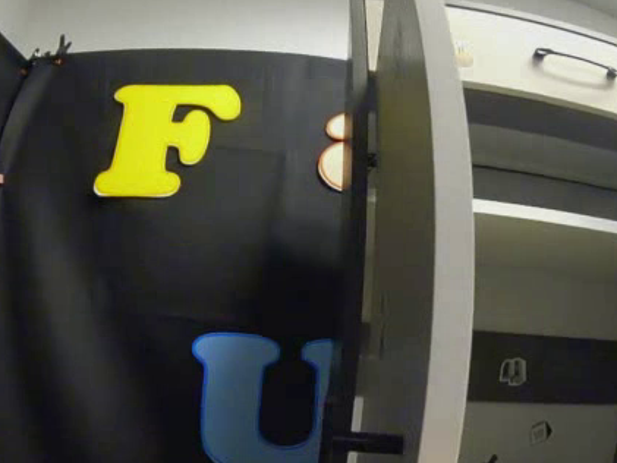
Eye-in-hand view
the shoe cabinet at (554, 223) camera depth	18.9 inches
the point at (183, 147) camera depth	41.8 inches
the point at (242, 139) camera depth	42.9 inches
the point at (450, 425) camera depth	6.2 inches
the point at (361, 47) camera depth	20.4 inches
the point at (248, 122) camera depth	43.8 inches
